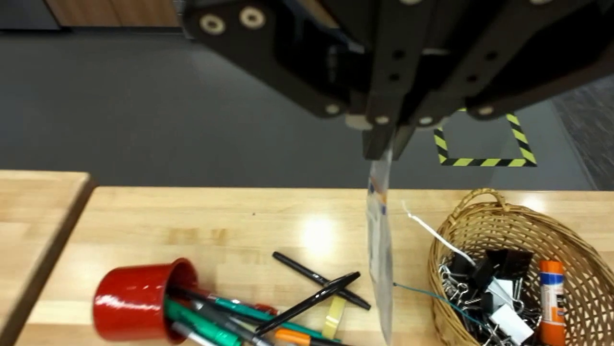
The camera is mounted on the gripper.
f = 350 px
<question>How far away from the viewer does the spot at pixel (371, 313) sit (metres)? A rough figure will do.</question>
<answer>0.42 metres</answer>
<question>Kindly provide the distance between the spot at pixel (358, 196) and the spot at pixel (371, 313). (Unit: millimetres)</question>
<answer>164 millimetres</answer>
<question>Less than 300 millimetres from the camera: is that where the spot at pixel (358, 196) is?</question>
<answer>No</answer>
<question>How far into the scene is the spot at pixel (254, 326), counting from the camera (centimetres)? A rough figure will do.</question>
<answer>39 centimetres</answer>
